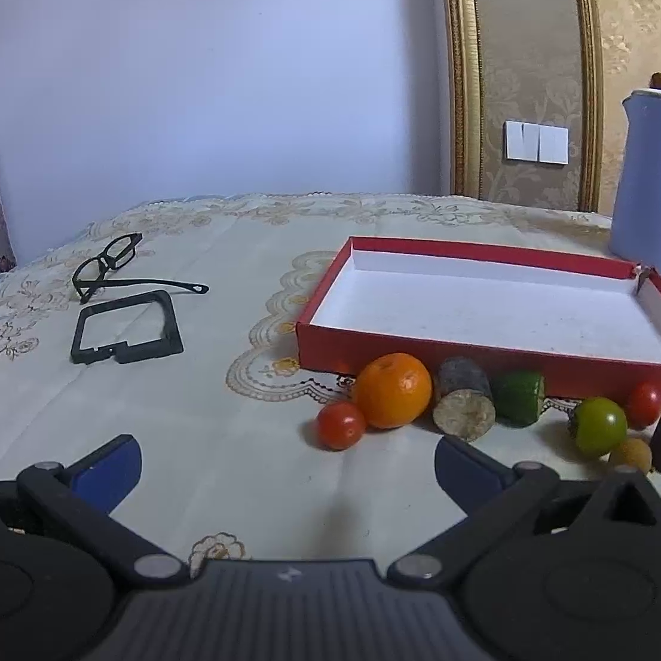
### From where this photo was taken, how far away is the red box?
33.4 centimeters.

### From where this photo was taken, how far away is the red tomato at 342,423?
22.4 centimeters.

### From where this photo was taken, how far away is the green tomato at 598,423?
19.0 centimeters.

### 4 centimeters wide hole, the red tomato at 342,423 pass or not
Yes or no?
Yes.

